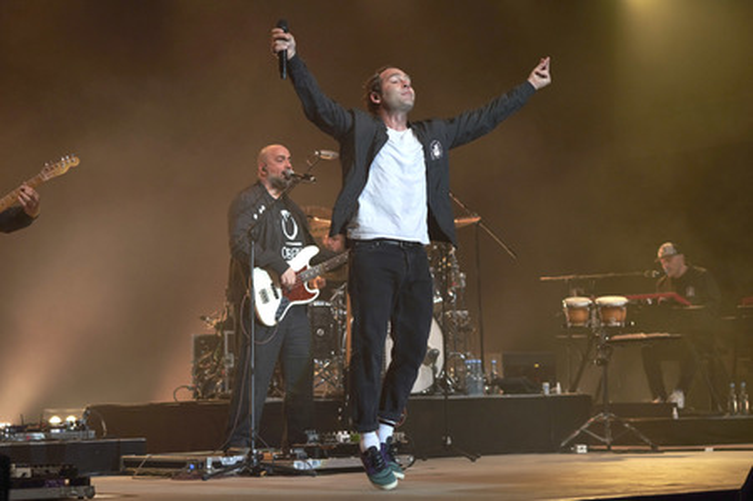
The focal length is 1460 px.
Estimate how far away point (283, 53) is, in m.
6.325
